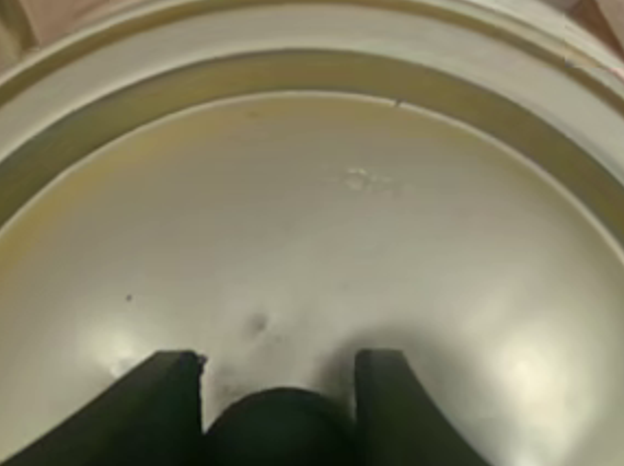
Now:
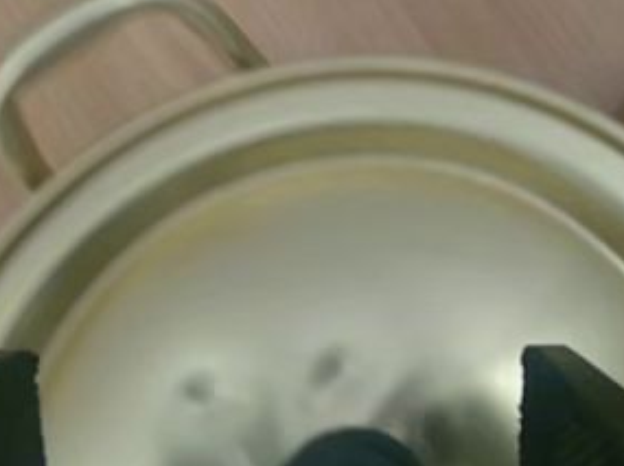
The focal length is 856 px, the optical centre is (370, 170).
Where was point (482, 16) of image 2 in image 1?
out of view
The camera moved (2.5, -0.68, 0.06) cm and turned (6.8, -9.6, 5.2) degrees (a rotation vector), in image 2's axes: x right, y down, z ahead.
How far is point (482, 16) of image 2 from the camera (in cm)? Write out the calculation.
Match in image 1: out of view, so can't triangulate
Depth by eye: about 25.5 cm
